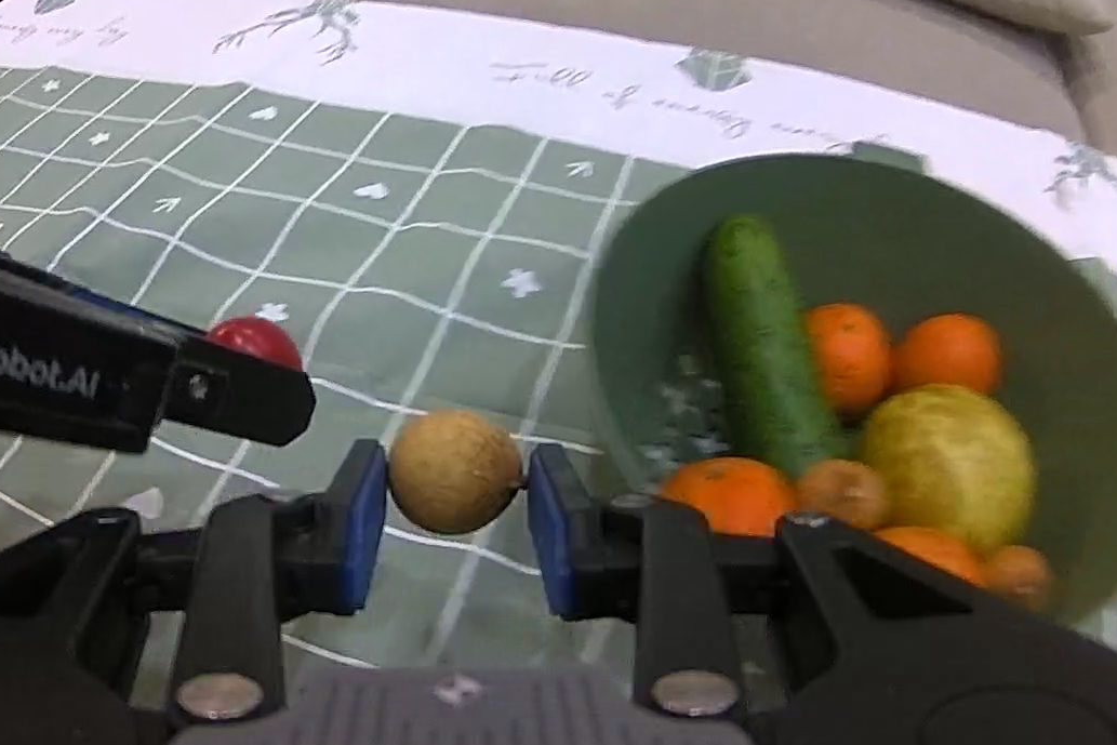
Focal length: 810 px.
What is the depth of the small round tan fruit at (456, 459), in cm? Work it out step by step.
True size ≈ 2.4 cm
Endpoints: (456, 409), (456, 535)
Apparent size = 535 - 409 = 126 px
Distance from the camera = focal length · true size / apparent size = 810 · 2.4 / 126 = 15.4 cm
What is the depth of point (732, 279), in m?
0.262
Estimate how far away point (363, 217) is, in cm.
38.8
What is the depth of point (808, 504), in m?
0.201
